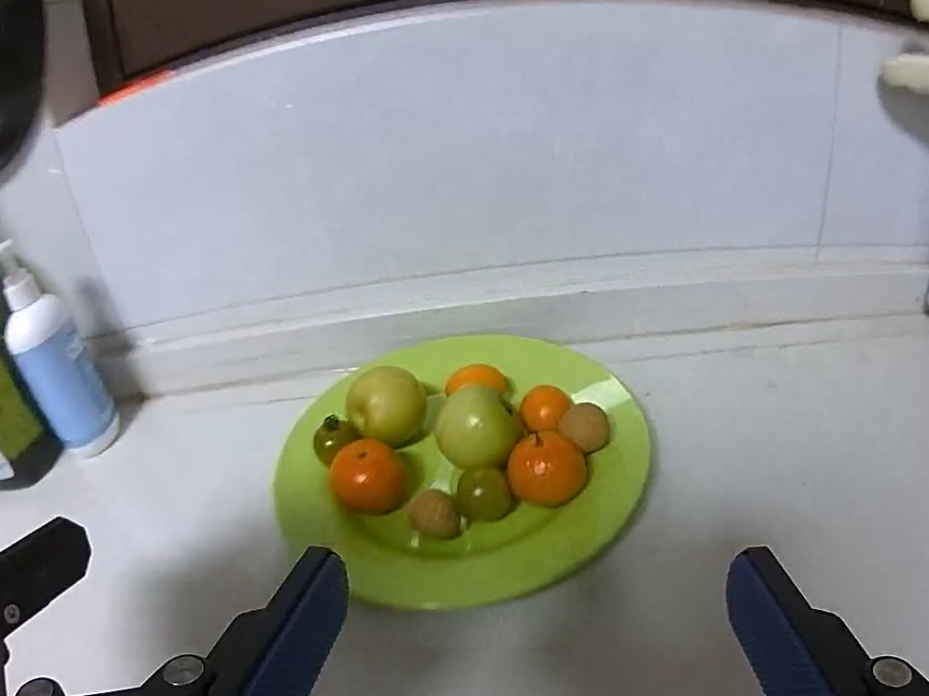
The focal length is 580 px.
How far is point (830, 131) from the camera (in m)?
0.362
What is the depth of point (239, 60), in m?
0.298
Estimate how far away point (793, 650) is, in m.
0.082
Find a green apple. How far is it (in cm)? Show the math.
Position in the image: (474, 426)
Edge pixels: (456, 465), (497, 393)
Size in pixels = √((497 − 456)² + (465 − 393)²) = 83 px
True size ≈ 4.5 cm
Distance from the camera = focal length × true size ÷ size in pixels = 580 × 4.5 ÷ 83 = 31.4 cm
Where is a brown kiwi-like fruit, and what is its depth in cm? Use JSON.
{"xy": [583, 426], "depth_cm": 31.5}
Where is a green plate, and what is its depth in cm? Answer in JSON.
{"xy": [510, 557], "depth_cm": 27.4}
